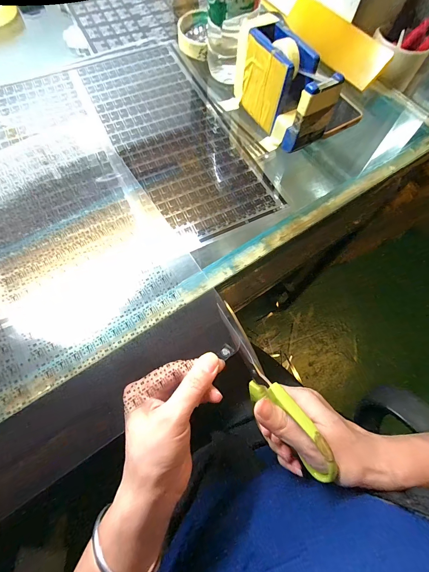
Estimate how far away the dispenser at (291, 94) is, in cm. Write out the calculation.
Opposite edges: (247, 40), (332, 116)
Actual span across the line of sight ≈ 13.6 cm
Apparent span = √((332 − 247)² + (116 − 40)²) = 114 px
Focal length ≈ 270 px
Distance = focal length × actual span ÷ apparent span = 270 × 13.6 ÷ 114 = 32.2 cm
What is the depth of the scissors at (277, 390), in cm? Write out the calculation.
Opposite edges: (217, 304), (337, 473)
Actual span across the line of sight ≈ 18.1 cm
Apparent span = √((337 − 217)² + (473 − 304)²) = 207 px
Distance = focal length × actual span ÷ apparent span = 270 × 18.1 ÷ 207 = 23.6 cm
